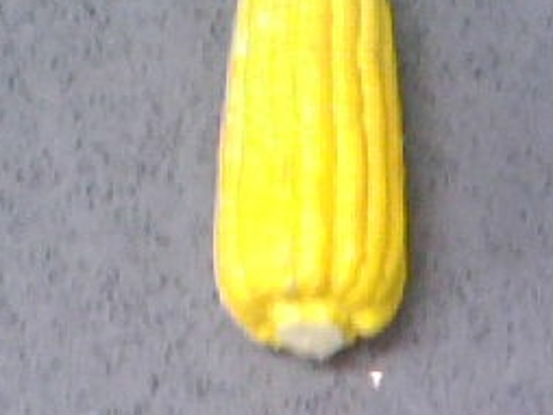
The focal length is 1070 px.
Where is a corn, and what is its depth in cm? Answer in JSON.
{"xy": [310, 198], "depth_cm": 27.0}
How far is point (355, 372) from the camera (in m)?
0.30
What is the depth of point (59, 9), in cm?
35.9
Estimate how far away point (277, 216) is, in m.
0.27
